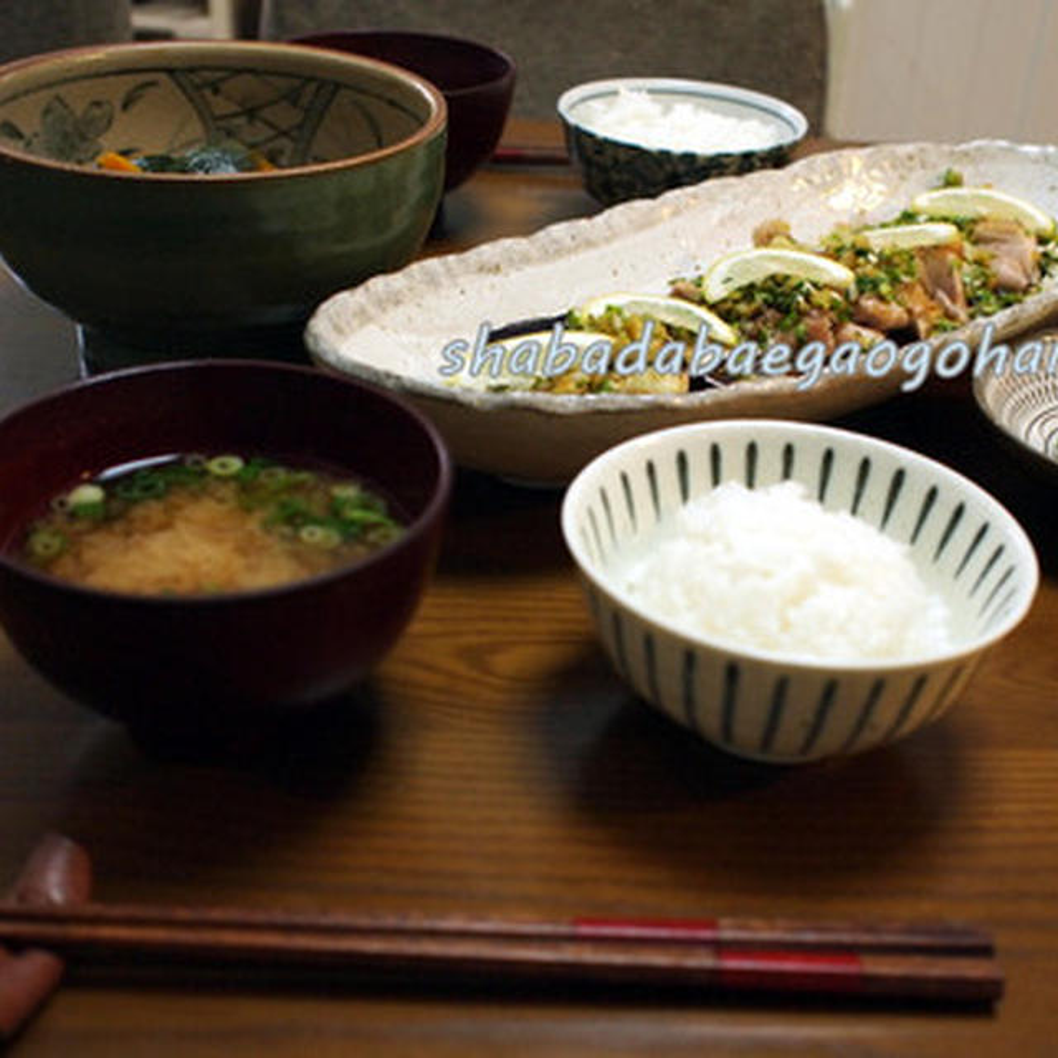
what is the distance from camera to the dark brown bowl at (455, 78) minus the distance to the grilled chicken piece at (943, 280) The dark brown bowl at (455, 78) is 5 inches farther back.
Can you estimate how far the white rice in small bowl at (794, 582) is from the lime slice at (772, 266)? Somewhere around 8 inches.
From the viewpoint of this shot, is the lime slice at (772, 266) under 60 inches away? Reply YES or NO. YES
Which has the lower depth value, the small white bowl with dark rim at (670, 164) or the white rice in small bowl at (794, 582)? It's the white rice in small bowl.
